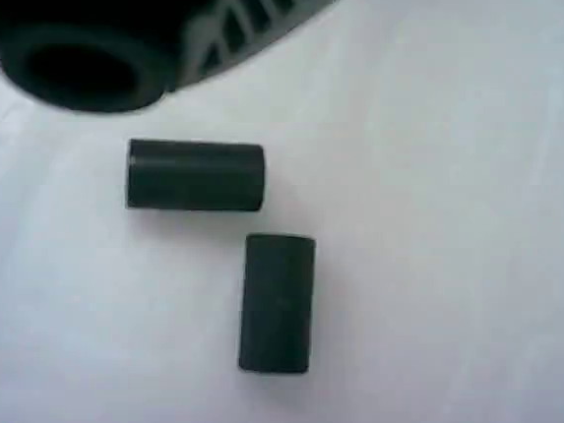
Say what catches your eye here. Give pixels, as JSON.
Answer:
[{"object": "held sleeve", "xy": [80, 71]}]

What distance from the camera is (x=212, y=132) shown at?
26.4cm

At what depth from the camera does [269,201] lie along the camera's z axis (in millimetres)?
265

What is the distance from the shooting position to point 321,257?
0.268m

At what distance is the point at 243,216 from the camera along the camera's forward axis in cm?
26.3
